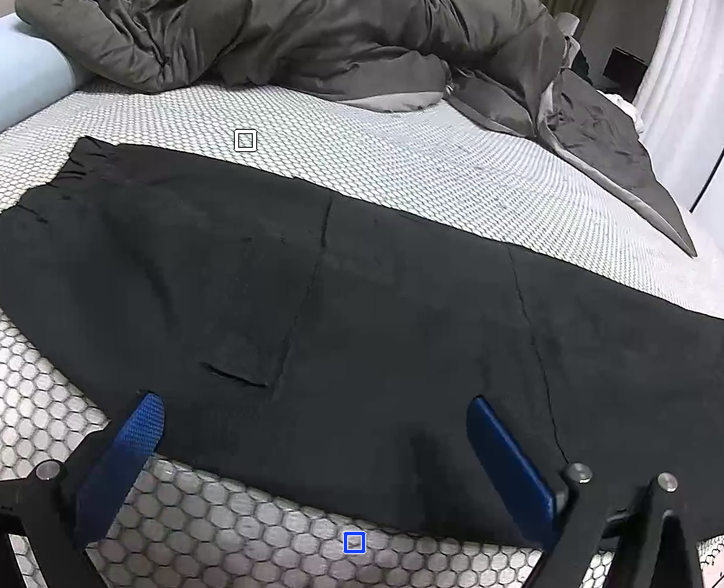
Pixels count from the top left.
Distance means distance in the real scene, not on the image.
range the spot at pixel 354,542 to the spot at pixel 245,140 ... 35 cm.
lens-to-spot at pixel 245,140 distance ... 33 cm.
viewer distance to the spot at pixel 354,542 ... 11 cm.
